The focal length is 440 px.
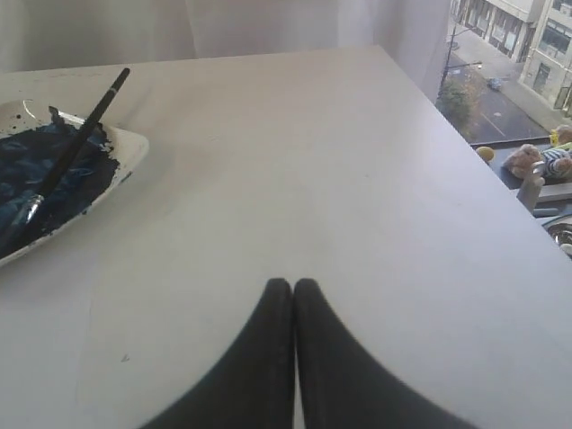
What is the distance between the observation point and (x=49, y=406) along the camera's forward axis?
26.3 centimetres

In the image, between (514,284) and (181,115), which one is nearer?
(514,284)

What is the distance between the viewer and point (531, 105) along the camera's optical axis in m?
2.017

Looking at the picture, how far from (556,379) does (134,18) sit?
0.715m

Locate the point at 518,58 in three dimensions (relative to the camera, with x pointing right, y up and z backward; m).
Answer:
(1.178, 0.794, -2.236)

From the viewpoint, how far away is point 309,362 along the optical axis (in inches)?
3.18

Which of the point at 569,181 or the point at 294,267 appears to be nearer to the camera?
the point at 294,267

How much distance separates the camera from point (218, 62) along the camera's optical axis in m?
0.675

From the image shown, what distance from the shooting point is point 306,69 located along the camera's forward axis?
0.657m

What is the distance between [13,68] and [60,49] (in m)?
0.089

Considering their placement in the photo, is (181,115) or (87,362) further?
(181,115)

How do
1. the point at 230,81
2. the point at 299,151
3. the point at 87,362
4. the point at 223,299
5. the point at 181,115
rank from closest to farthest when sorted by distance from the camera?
the point at 87,362, the point at 223,299, the point at 299,151, the point at 181,115, the point at 230,81

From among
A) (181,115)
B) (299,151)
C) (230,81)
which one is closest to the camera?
(299,151)

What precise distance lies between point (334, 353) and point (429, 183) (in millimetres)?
381

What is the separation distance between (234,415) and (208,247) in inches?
12.01

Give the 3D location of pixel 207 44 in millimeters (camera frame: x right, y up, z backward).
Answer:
(-132, 285, -733)

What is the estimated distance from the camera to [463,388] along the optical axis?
273 millimetres

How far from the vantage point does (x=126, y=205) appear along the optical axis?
40.4 cm

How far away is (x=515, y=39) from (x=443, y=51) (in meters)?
1.804

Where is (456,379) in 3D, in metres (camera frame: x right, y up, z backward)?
(0.104, -0.100, -0.278)

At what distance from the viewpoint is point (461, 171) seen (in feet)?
1.482

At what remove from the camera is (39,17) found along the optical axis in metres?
0.681

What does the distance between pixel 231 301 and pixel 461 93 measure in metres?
2.082
